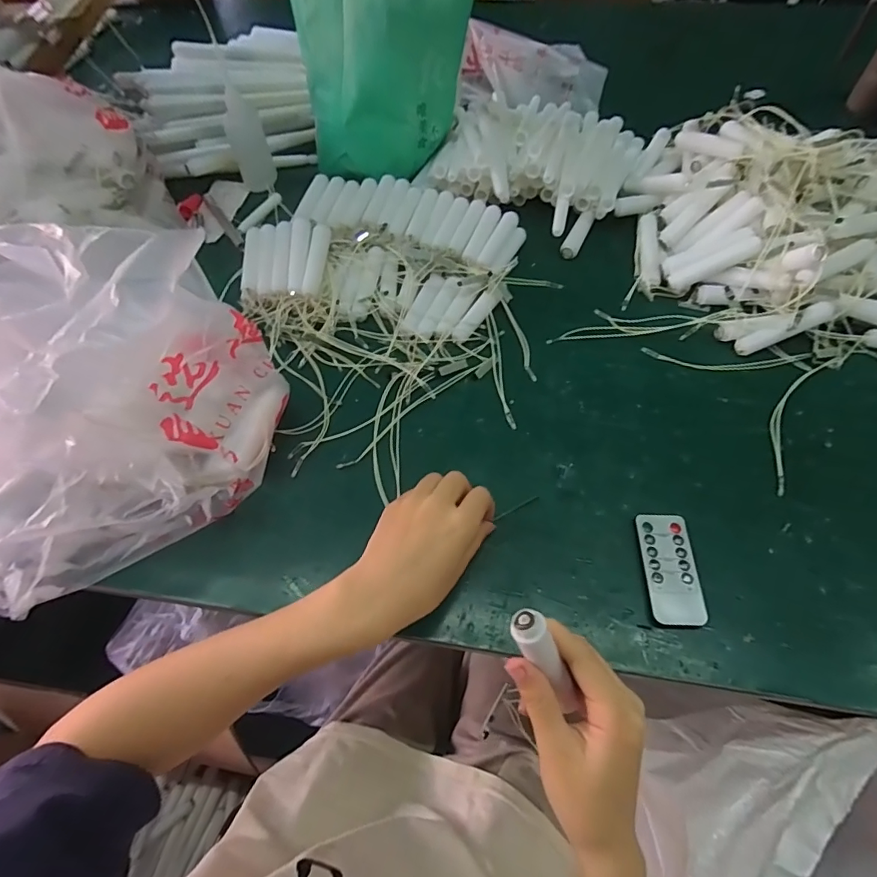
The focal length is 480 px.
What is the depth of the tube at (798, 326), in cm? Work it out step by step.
Edges: (734, 350), (836, 305)
Actual span across the view ≈ 10.7 cm
Span in pixels = √((836 - 734)² + (350 - 305)²) = 111 px
Distance = focal length · actual span / span in pixels = 480 · 10.7 / 111 = 46.3 cm
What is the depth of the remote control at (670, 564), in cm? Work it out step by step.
Edges: (660, 515), (682, 627)
Actual span across the view ≈ 8.6 cm
Span in pixels = √((682 - 660)² + (627 - 515)²) = 114 px
Distance = focal length · actual span / span in pixels = 480 · 8.6 / 114 = 36.2 cm
